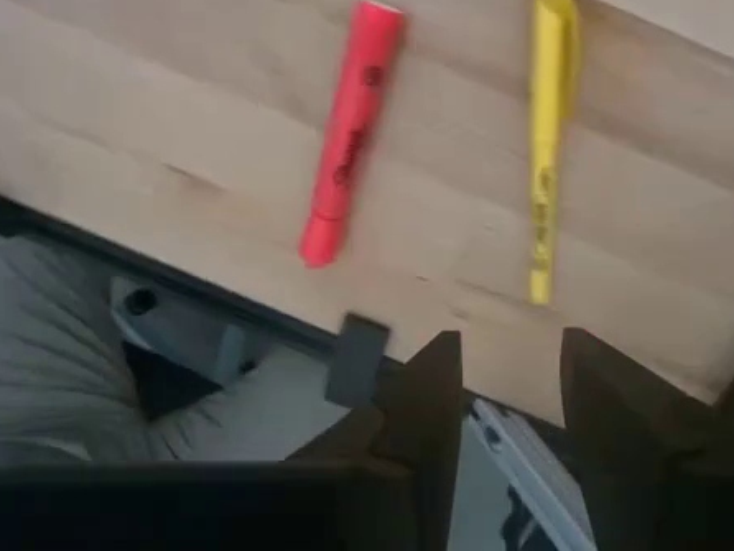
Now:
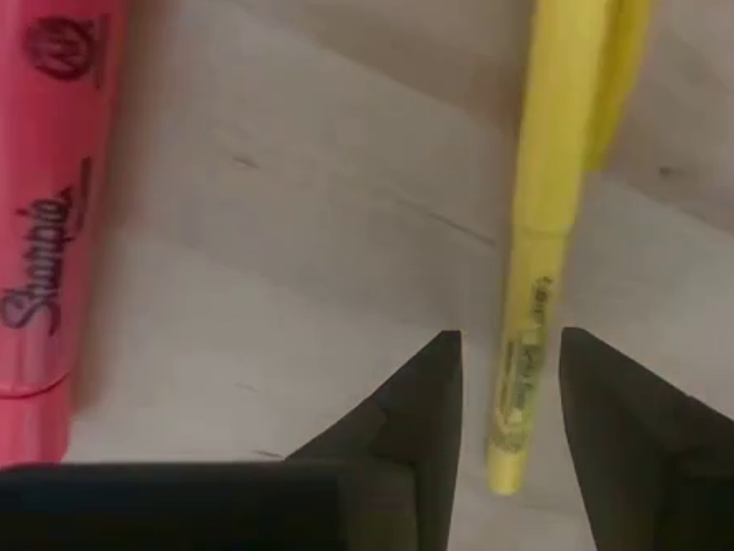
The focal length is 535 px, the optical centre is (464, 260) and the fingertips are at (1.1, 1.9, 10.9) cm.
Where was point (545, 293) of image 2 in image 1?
[547, 177]
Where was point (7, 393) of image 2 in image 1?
[328, 217]
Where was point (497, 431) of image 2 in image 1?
[531, 258]
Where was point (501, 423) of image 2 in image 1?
[533, 252]
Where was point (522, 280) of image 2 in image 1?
[535, 170]
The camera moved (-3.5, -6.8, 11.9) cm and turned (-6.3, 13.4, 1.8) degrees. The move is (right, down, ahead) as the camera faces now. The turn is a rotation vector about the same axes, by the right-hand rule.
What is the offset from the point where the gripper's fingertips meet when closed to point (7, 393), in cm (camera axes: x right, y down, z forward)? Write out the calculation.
Same point in image 1: (328, 217)
Lens distortion: small
Corrected for the turn = (328, 217) rotated by (6.3, -13.4, -1.8) degrees = (178, 157)
Disparity in y = 157 - 393 = -236 px
Pixels from centre = 157 - 260 = -103 px
Depth = (focal length · move down - pixels from centre · move ahead) / disparity = (535 · (-6.8) - (-103) · 11.9) / (-236) = (-3638 - (-1225.7)) / (-236) = -2412.3 / (-236) = 10.2 cm
Right of the camera = (x - centre x) · depth / focal length = (7 - 464) · 10.2 / 535 = -8.7 cm
Down from the camera = (y - centre y) · depth / focal length = (393 - 260) · 10.2 / 535 = 2.5 cm
From the fingertips = (right, down, depth) - fingertips = (-8.7, 2.5, 10.2) - (1.1, 1.9, 10.9) = (-9.8, 0.6, -0.7) cm
Between the fingers? no
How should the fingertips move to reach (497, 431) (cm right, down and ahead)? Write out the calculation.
Same point in image 1: (531, 258)
Lens distortion: small
Corrected for the turn = (531, 258) rotated by (6.3, -13.4, -1.8) degrees = (404, 199)
Disparity in y = 199 - 431 = -232 px
Pixels from centre = 199 - 260 = -61 px
Depth = (focal length · move down - pixels from centre · move ahead) / disparity = (535 · (-6.8) - (-61) · 11.9) / (-232) = (-3638 - (-725.9)) / (-232) = -2912.1 / (-232) = 12.6 cm
Right of the camera = (x - centre x) · depth / focal length = (497 - 464) · 12.6 / 535 = 0.8 cm
Down from the camera = (y - centre y) · depth / focal length = (431 - 260) · 12.6 / 535 = 4.0 cm
From the fingertips = (right, down, depth) - fingertips = (0.8, 4.0, 12.6) - (1.1, 1.9, 10.9) = (-0.3, 2.1, 1.7) cm
Between the fingers? no
